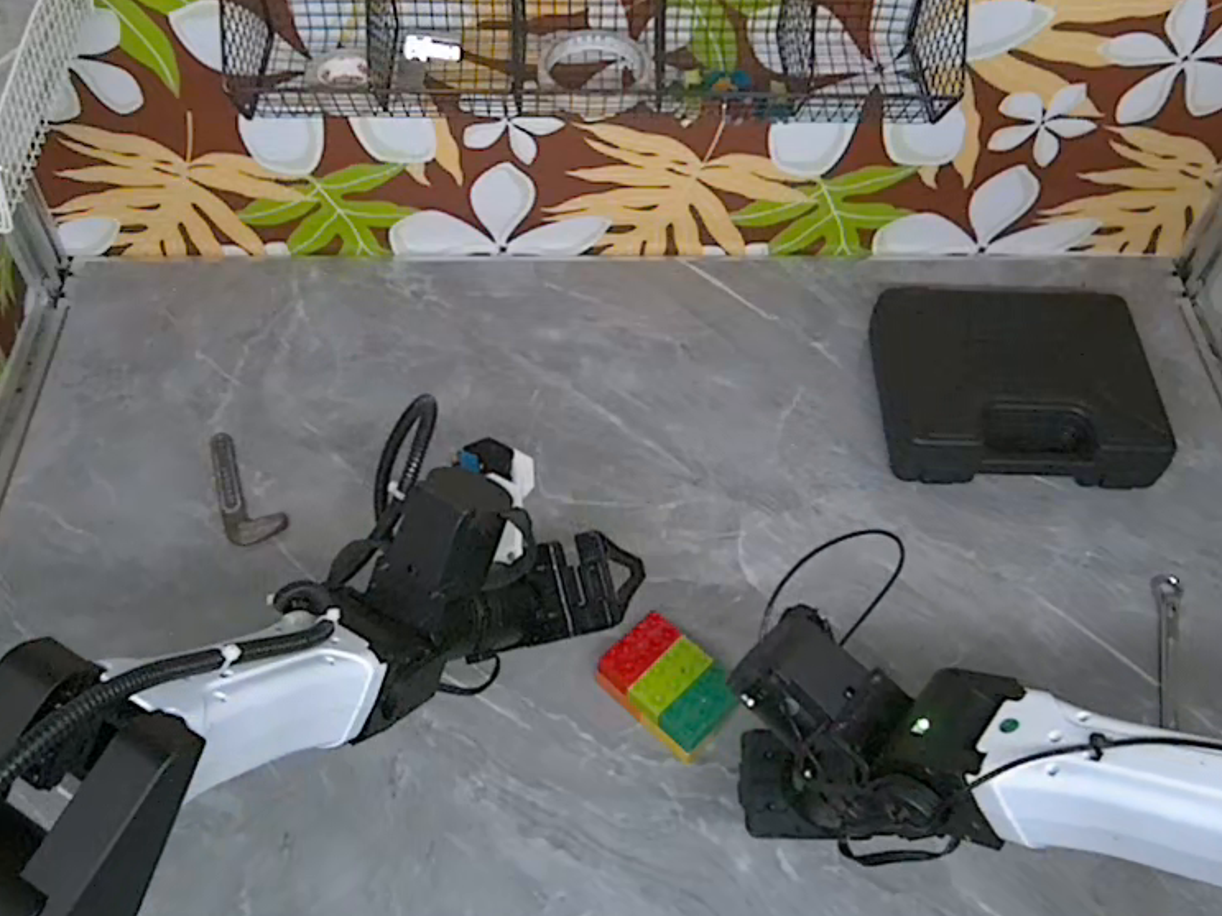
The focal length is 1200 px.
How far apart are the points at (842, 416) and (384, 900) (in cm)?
58.5
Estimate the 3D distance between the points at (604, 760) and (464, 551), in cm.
27.4
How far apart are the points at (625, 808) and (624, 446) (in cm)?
33.1
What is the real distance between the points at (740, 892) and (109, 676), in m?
0.519
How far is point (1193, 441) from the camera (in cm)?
110.0
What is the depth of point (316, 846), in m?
0.868
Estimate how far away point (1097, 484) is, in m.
1.048
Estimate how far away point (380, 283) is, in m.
1.220
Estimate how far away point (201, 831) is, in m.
0.873
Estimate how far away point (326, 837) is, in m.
0.875
